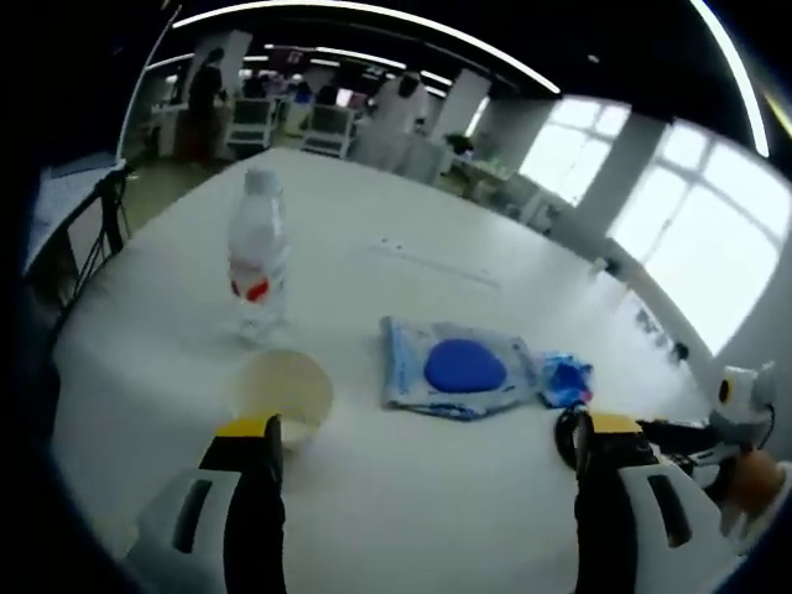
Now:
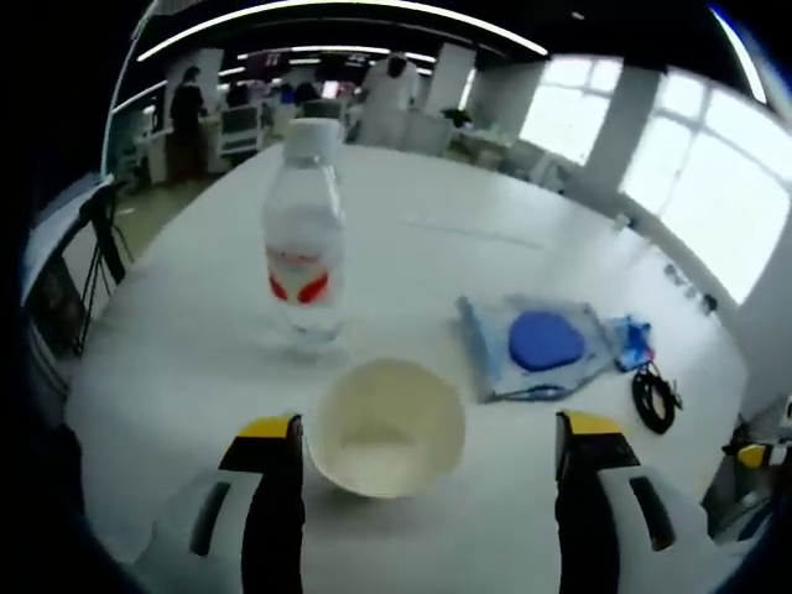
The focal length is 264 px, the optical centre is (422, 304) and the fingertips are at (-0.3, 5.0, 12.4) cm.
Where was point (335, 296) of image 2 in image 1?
[274, 300]
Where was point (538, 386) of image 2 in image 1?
[442, 405]
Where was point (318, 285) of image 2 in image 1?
[261, 289]
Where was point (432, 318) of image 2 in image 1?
[363, 332]
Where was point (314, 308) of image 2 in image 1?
[258, 307]
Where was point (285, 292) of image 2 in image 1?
[238, 290]
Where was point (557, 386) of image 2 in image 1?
[464, 408]
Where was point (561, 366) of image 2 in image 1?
[473, 392]
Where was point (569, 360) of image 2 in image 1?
[484, 388]
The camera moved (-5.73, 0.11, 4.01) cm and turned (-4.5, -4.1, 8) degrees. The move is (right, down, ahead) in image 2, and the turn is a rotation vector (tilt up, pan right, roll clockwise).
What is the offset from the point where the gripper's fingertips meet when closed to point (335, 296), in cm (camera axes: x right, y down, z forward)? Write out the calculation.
Same point in image 1: (274, 300)
Lens distortion: too large to triangulate
Depth by eye ~ 17.7 cm
Right of the camera ~ -6.1 cm
Down from the camera ~ -0.6 cm
Offset = (right, down, depth) - fingertips = (-6.1, -0.6, 17.7) - (-0.3, 5.0, 12.4) = (-5.8, -5.6, 5.3) cm
If I closed now, would that point be between the fingertips? no
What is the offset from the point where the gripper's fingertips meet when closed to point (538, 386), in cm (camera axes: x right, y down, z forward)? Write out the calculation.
Same point in image 1: (442, 405)
Lens distortion: too large to triangulate
Depth by eye ~ 22.9 cm
Right of the camera ~ 11.2 cm
Down from the camera ~ 7.9 cm
Offset = (right, down, depth) - fingertips = (11.2, 7.9, 22.9) - (-0.3, 5.0, 12.4) = (11.5, 2.9, 10.5) cm
If I closed now, would that point be between the fingertips? no
